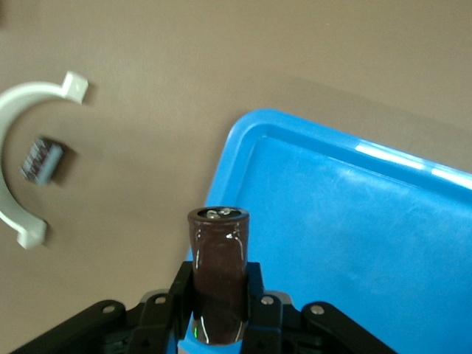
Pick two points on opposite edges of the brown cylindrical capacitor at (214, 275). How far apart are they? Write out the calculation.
True span ≈ 2.5 cm
Opposite edges: (193, 275), (246, 275)
Span in the image = 246 - 193 = 53 px
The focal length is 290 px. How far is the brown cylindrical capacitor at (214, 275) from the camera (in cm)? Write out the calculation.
Depth = focal length · true span / span in the image = 290 · 2.5 / 53 = 13.7 cm
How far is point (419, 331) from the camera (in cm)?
29.1
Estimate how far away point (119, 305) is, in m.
0.113
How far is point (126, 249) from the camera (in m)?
0.328
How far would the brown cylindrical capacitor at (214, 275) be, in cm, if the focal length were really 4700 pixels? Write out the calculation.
Depth = focal length · true span / span in the image = 4700 · 2.5 / 53 = 221.7 cm
